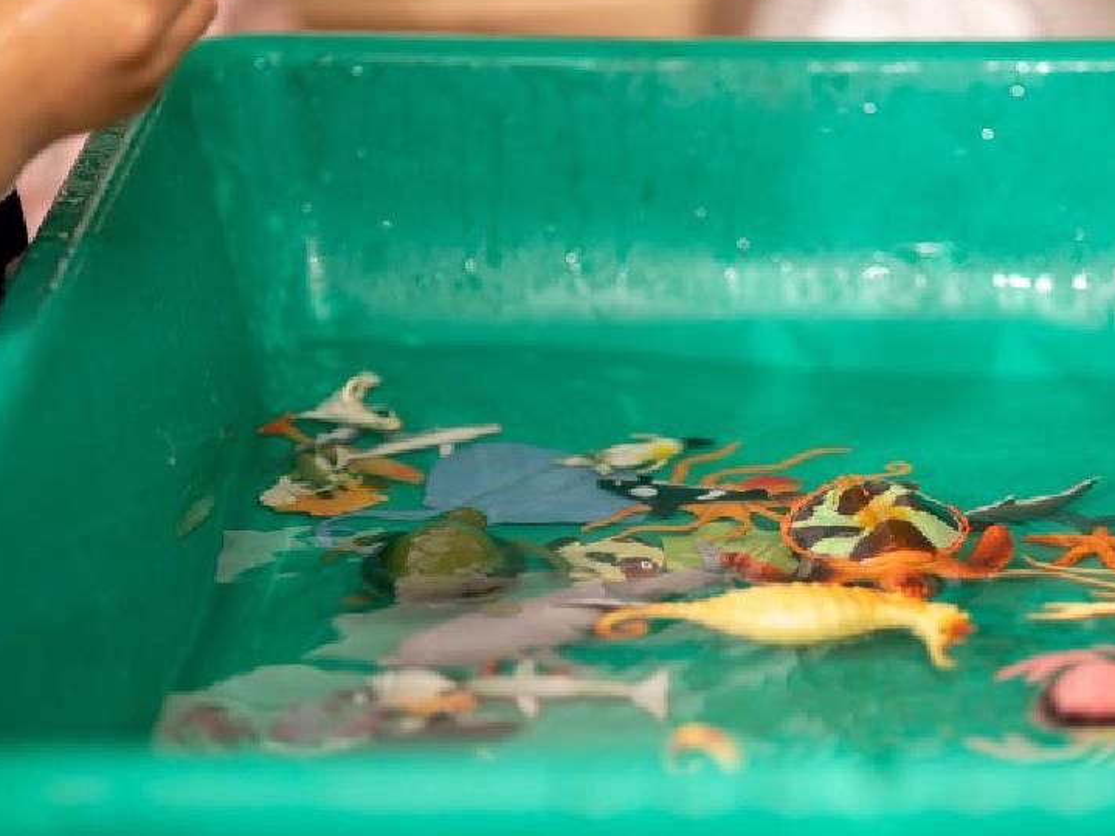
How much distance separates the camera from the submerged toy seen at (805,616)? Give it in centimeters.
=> It's about 94.5 centimeters away.
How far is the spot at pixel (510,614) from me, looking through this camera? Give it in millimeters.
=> The depth is 952 millimeters.
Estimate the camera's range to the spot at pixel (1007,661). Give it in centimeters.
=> That's 93.2 centimeters.
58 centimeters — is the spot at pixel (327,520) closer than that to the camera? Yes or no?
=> no
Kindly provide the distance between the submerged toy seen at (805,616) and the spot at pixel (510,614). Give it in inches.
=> Roughly 3.9 inches in a straight line.
